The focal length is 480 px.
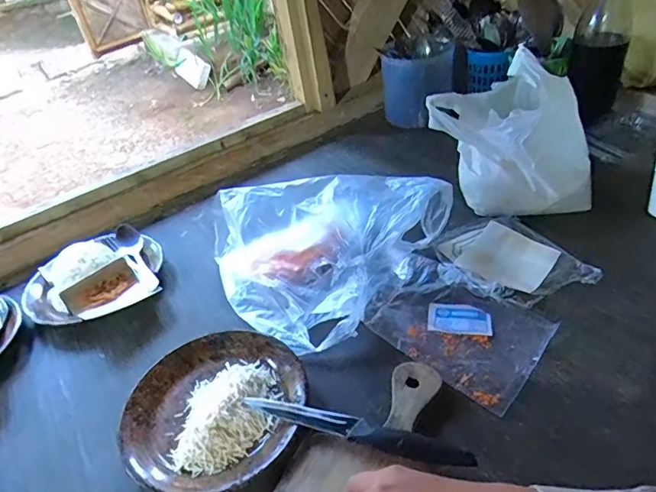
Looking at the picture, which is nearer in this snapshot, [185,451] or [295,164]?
[185,451]

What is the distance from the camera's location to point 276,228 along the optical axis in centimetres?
62.7

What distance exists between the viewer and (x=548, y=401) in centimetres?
46.8

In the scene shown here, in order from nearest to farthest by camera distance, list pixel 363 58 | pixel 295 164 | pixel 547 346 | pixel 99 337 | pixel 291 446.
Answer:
pixel 291 446, pixel 547 346, pixel 99 337, pixel 295 164, pixel 363 58

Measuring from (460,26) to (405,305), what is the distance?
0.613m

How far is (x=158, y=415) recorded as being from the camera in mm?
494

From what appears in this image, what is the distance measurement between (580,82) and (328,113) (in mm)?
485

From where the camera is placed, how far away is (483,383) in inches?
19.04

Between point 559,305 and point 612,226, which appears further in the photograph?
point 612,226

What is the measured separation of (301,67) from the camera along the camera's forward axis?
912 millimetres

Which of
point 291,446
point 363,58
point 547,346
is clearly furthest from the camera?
point 363,58

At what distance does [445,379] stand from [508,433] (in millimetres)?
76

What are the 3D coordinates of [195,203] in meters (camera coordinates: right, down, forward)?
(-0.234, -0.075, 0.844)

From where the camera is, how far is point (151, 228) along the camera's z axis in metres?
0.788

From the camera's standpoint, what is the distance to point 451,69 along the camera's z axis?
0.926 meters

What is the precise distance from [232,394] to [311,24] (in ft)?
2.187

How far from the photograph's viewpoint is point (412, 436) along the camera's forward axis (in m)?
0.424

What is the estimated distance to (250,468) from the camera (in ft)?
1.401

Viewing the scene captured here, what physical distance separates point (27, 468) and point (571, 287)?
24.58 inches

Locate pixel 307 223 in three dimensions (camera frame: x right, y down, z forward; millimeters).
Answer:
(-27, -29, 622)

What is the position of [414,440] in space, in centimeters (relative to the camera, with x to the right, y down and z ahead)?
(7.7, 17.3, 42.2)

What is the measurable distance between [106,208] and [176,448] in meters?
0.475

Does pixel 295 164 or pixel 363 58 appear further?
pixel 363 58
